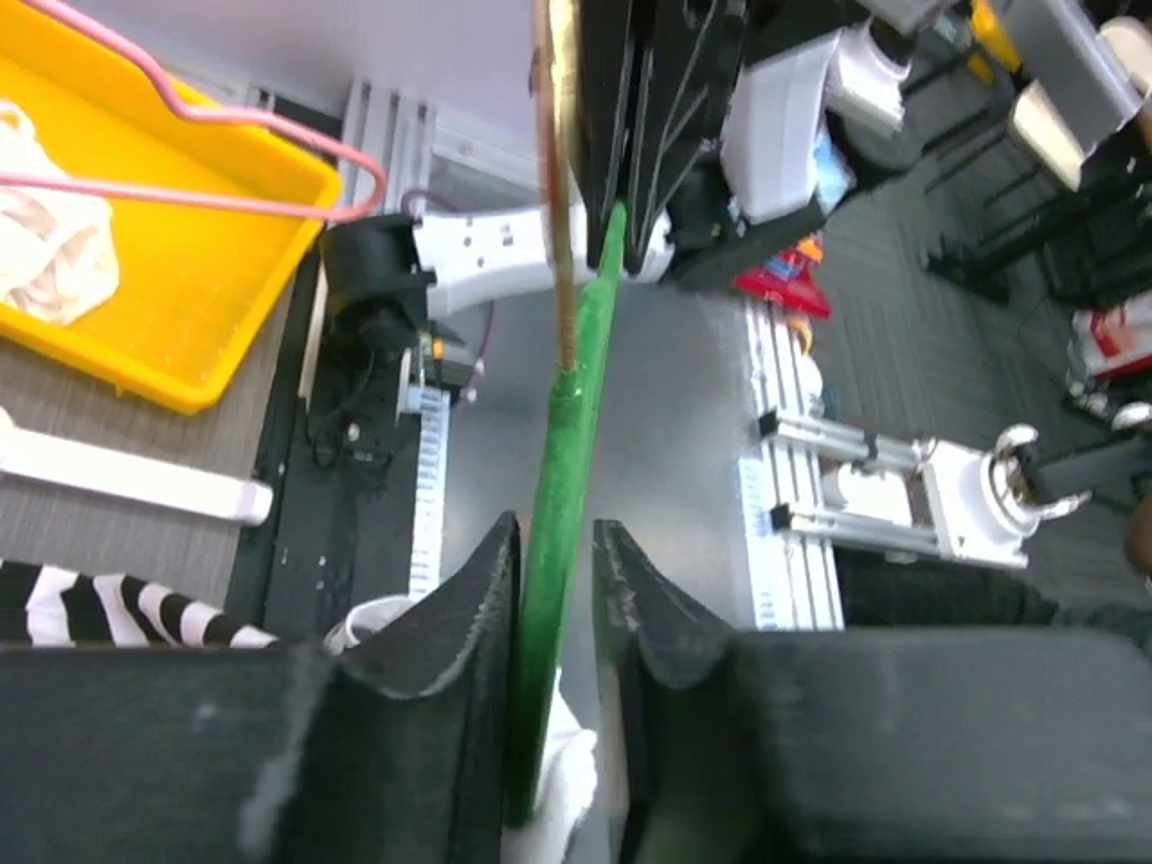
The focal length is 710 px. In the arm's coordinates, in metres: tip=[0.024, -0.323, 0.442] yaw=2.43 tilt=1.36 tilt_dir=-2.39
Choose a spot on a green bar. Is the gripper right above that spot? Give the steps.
Green bar: pixel (537, 612)
Where the gripper would land: (286, 703)
Offset right in the picture ≈ -0.015 m, after correcting for the viewing angle (in raw pixels, the point is right of the landing spot)
Offset up in the picture ≈ -0.024 m, after correcting for the viewing angle (in raw pixels, the point is above the landing spot)
Picture right, in the arm's axes = (cos(yaw), sin(yaw)) = (cos(2.43), sin(2.43)) = (-0.757, 0.653)
Picture up, in the arm's axes = (-sin(yaw), cos(yaw)) = (-0.653, -0.757)
Move = offset right × picture right + offset up × picture up = -0.015 × (-0.757, 0.653) + (-0.024) × (-0.653, -0.757) = (0.027, 0.008) m
Target = tip + move = (0.024, -0.323) + (0.027, 0.008) = (0.051, -0.315) m
Length of the move = √(0.027² + 0.008²) = 0.028 m
Lined up (within 0.02 m)? 0.028 ≥ 0.02, so no
